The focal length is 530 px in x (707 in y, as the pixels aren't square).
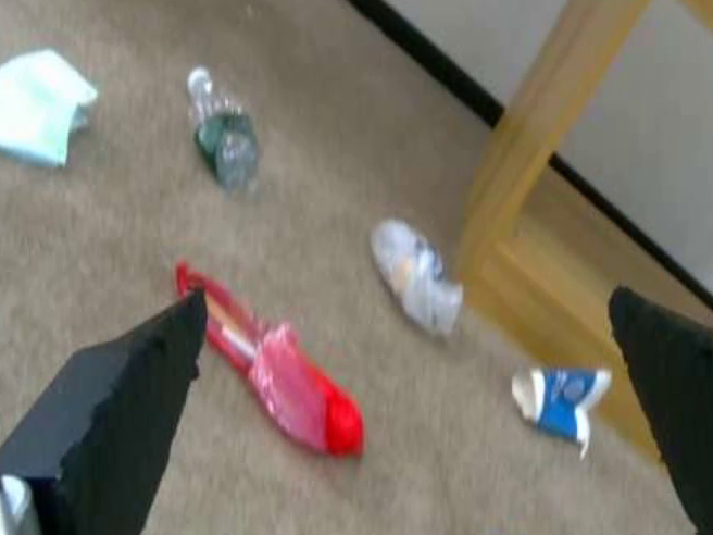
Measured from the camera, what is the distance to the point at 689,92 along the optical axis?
1131 millimetres

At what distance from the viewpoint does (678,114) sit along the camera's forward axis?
1.151m

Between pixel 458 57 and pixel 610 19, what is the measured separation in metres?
0.630

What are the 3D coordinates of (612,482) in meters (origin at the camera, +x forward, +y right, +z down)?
(0.700, 0.356, 0.225)

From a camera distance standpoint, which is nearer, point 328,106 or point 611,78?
point 328,106

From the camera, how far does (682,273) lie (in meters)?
1.261

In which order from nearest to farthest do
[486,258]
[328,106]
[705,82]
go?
1. [486,258]
2. [328,106]
3. [705,82]

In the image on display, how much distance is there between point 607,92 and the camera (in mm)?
1179

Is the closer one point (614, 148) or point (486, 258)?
point (486, 258)

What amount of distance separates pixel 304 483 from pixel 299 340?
5.25 inches

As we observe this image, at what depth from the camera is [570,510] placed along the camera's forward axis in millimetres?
626

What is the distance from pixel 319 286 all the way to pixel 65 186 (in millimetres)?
278

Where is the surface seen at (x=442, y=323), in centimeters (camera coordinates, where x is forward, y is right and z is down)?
(64.9, 10.8, 5.4)

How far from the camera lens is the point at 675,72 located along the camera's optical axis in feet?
3.699

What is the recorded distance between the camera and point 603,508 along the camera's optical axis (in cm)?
66.2

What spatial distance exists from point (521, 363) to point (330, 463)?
1.216ft

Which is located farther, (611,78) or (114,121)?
(611,78)

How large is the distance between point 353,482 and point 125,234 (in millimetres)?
298

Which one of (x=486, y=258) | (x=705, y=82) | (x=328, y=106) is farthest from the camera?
(x=705, y=82)

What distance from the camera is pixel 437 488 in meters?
0.545

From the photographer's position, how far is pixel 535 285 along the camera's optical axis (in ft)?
2.397

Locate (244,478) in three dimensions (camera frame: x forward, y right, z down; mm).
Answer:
(447, -98, 139)

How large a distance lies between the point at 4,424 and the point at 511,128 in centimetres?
76.5
